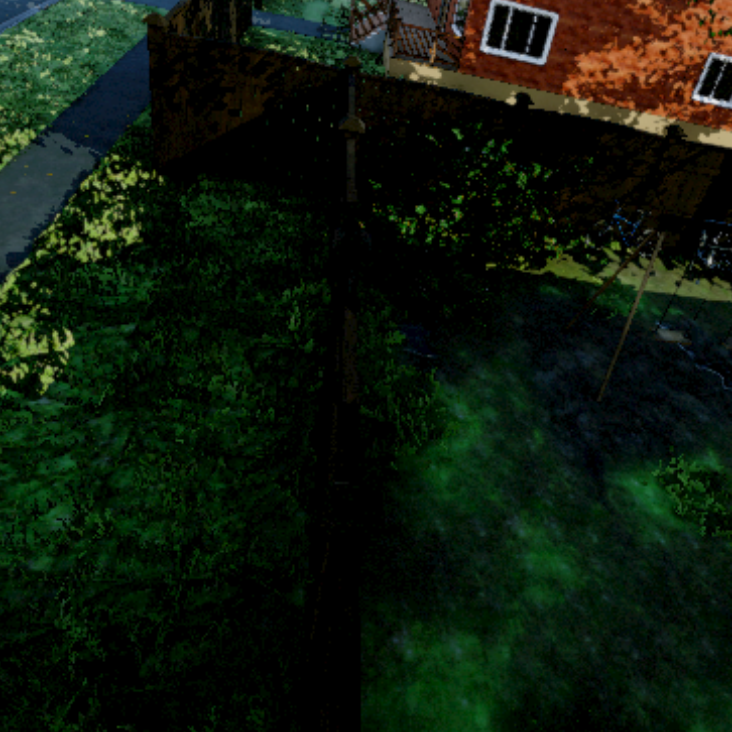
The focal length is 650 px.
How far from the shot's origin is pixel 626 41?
18.0 meters

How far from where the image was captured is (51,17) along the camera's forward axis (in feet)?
61.5

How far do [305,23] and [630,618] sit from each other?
22.9 m

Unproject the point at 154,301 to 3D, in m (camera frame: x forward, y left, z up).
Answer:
(9.06, 2.71, 0.86)

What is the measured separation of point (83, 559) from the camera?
6.00 m

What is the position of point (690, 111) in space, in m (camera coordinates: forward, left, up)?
(19.22, -10.43, 8.17)

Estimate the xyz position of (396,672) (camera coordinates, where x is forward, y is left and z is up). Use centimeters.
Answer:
(531, -28, -249)

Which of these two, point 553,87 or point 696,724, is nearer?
point 696,724

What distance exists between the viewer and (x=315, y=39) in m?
21.6

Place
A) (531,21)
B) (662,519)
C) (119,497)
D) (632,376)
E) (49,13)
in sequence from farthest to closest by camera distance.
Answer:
(49,13) → (531,21) → (632,376) → (662,519) → (119,497)

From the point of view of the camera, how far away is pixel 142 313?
883cm

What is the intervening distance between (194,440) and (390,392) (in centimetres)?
223

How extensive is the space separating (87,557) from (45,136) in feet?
31.0

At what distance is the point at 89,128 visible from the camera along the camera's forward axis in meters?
13.3

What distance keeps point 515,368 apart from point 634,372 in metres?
2.02

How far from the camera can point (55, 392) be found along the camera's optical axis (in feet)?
24.9

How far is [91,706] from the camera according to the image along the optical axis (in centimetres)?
499

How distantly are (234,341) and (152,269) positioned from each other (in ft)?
6.66

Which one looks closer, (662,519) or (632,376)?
(662,519)

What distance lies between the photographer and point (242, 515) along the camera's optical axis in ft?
21.2

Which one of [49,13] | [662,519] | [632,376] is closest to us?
[662,519]

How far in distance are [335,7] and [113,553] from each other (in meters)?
26.0
